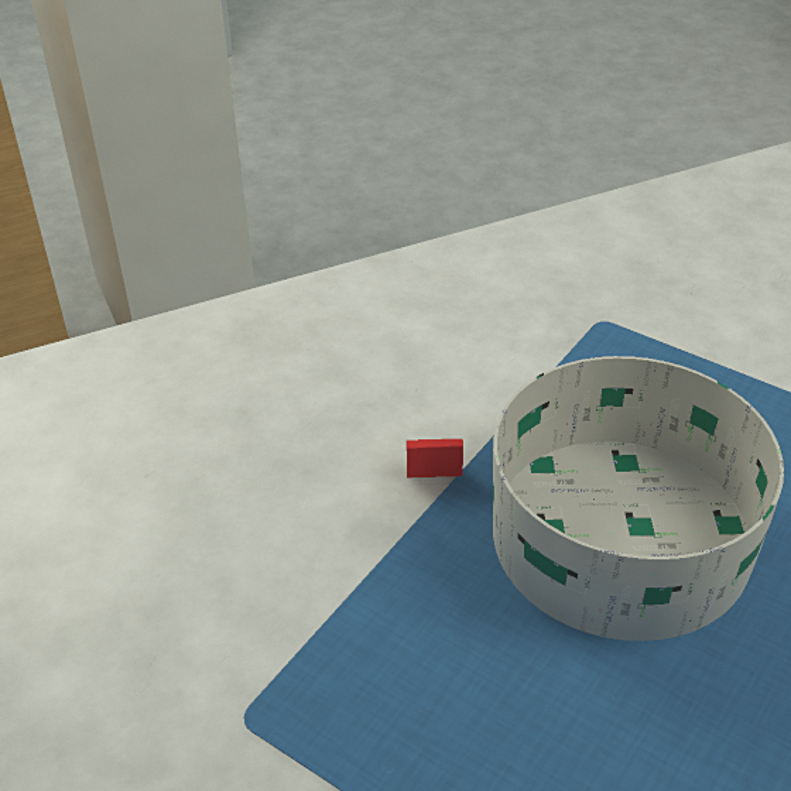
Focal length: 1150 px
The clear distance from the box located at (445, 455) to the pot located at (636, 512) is 0.043m.
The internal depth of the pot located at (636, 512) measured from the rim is 0.108m.
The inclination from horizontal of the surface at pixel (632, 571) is 89°.
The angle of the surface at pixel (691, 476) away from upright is 90°.
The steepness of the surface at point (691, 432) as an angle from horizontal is 87°.
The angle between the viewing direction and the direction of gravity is 48°.
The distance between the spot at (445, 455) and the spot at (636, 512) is 0.191m.
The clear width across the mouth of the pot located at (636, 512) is 0.246m.
